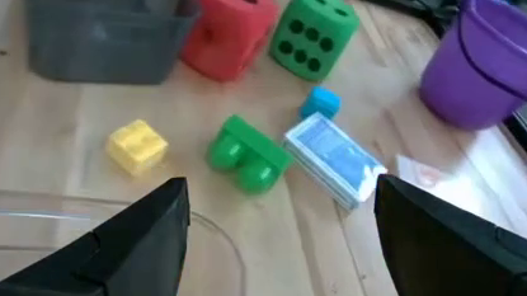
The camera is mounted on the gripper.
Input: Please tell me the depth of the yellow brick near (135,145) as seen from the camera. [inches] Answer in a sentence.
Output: From the viewpoint of this photo, the yellow brick near (135,145) is 12.0 in away.
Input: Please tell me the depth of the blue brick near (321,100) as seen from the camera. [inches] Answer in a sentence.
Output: From the viewpoint of this photo, the blue brick near (321,100) is 16.4 in away.
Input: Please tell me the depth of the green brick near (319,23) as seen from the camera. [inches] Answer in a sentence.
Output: From the viewpoint of this photo, the green brick near (319,23) is 17.6 in away.
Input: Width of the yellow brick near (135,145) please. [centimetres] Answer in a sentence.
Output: The yellow brick near (135,145) is approximately 3.6 cm in width.
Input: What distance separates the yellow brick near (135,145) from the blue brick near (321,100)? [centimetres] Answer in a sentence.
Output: The yellow brick near (135,145) and the blue brick near (321,100) are 19.6 cm apart.
